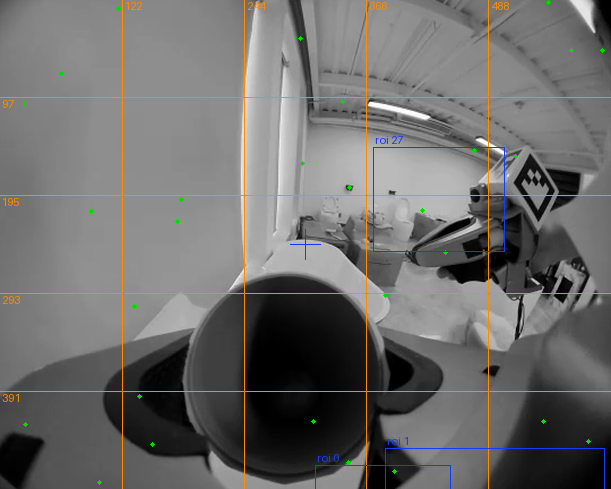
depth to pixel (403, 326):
1.39m.
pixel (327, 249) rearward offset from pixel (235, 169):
0.74m.
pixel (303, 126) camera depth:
2.44m.
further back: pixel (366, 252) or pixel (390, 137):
Pixel (390, 137).
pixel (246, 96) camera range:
0.81m.
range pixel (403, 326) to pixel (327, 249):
1.01m.
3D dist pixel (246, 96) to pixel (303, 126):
1.95m.
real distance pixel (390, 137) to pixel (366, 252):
3.40m.
